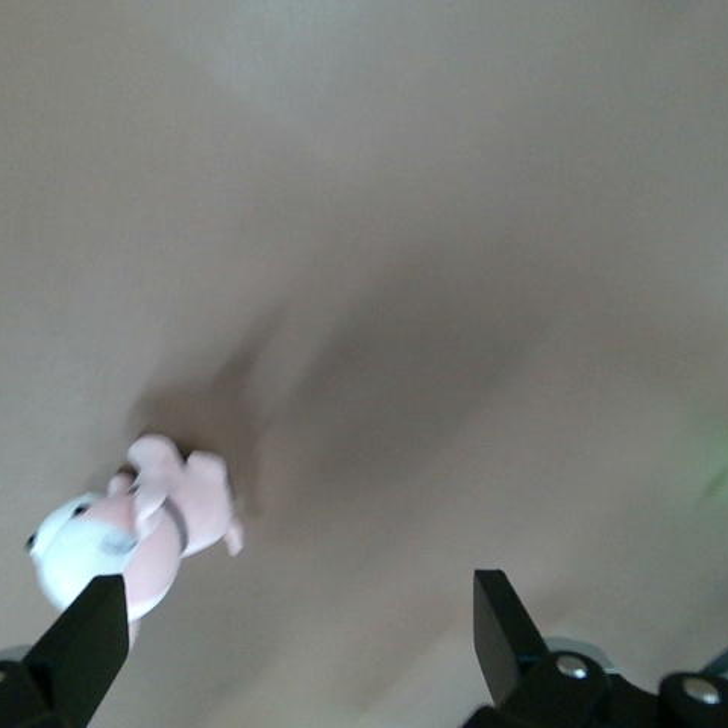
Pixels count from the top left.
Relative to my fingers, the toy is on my left.
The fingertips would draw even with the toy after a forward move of 27.2 centimeters.
